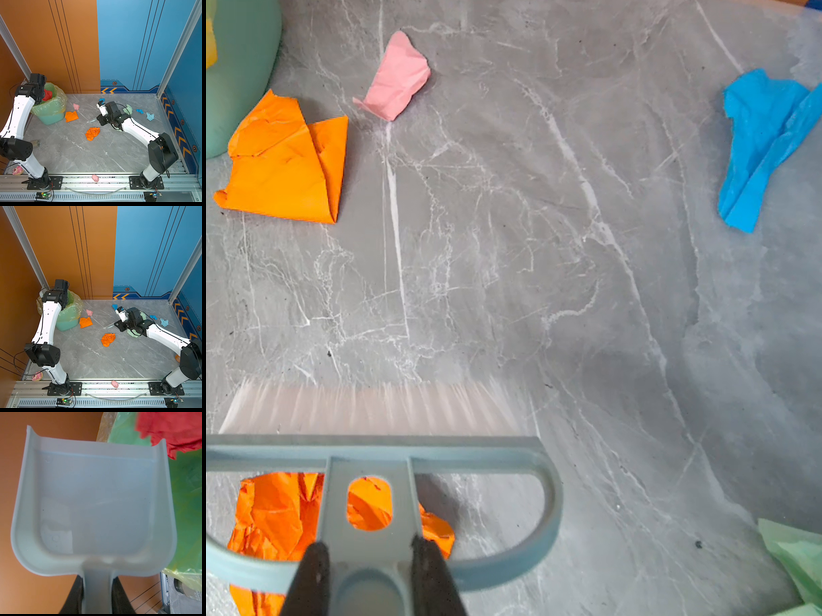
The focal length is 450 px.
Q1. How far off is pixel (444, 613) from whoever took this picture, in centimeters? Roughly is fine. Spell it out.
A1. seven centimetres

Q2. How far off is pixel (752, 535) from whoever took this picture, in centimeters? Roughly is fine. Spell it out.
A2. twenty-six centimetres

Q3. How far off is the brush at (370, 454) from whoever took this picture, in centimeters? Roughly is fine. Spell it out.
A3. twelve centimetres

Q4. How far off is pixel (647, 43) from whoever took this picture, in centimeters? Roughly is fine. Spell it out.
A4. thirty-seven centimetres

